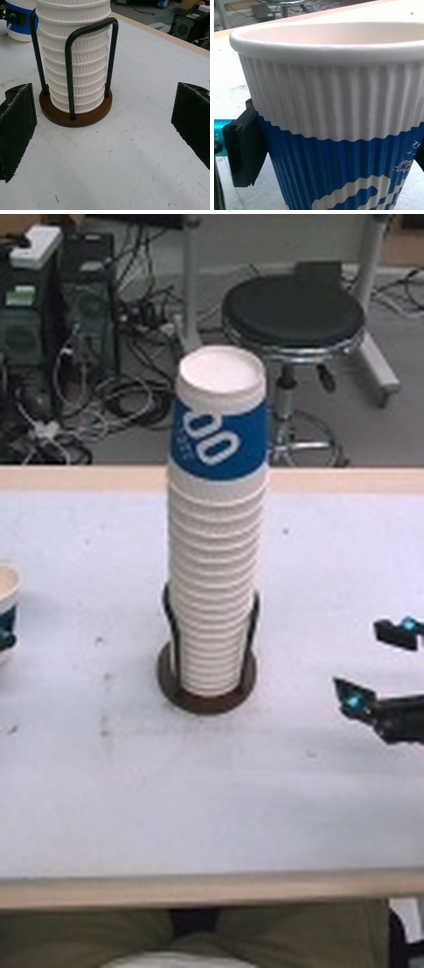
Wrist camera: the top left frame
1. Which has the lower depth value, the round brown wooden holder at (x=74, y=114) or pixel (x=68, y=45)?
pixel (x=68, y=45)
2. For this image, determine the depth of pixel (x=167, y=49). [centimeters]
about 42.5 centimeters
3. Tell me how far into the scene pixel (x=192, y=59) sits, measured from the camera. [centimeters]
about 39.8 centimeters
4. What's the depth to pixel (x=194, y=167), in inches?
about 8.8 inches
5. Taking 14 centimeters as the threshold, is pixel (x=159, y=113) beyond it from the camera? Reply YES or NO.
YES
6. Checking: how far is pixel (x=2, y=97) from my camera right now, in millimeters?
about 280 millimeters
